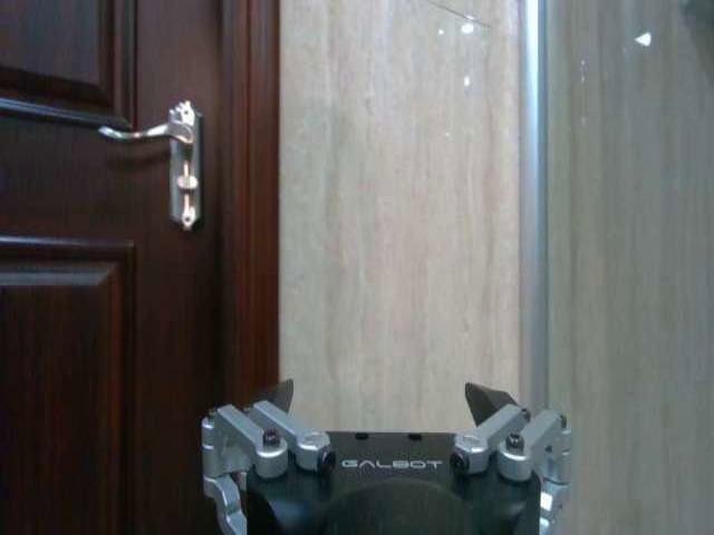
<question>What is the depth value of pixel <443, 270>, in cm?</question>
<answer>67.1</answer>
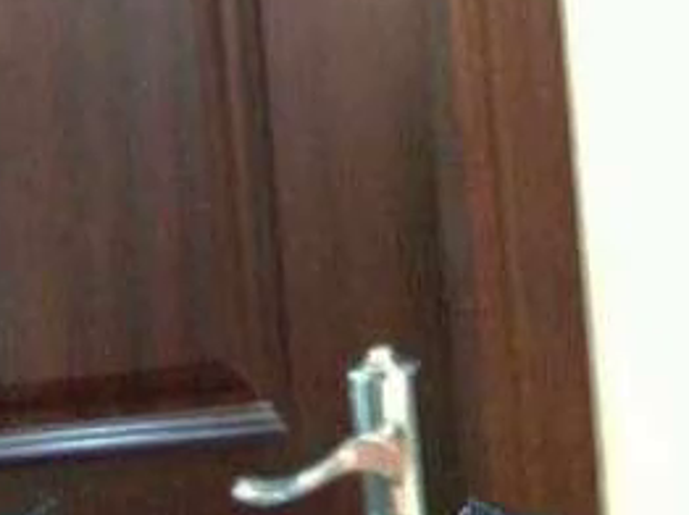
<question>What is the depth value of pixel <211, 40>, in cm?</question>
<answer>61.2</answer>
